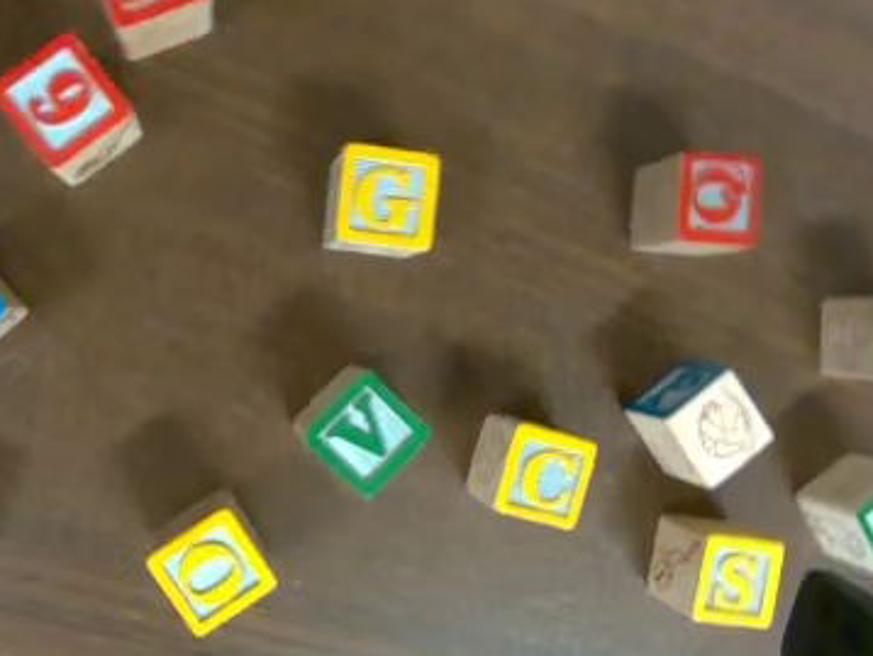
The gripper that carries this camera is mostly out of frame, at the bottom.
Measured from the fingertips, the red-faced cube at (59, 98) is 0.194m away.
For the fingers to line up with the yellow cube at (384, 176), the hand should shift 0.011m to the right.
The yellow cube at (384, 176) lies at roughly 0.246m from the camera.
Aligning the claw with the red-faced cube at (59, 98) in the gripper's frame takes 0.084m to the left and 0.038m up.
